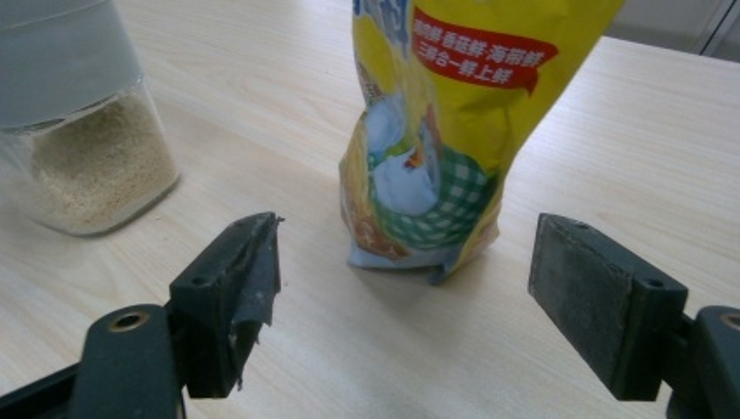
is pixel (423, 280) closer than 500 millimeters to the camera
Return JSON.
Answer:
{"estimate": true}
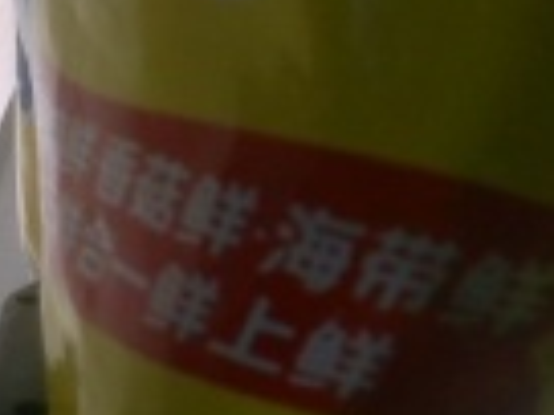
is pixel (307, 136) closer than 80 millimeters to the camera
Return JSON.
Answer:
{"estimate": true}
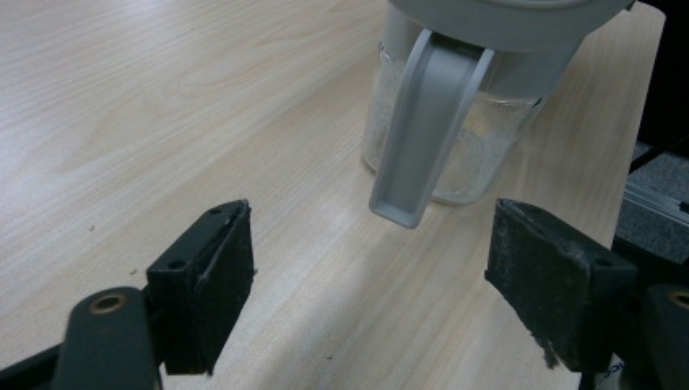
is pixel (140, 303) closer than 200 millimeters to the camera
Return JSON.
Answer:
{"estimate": true}
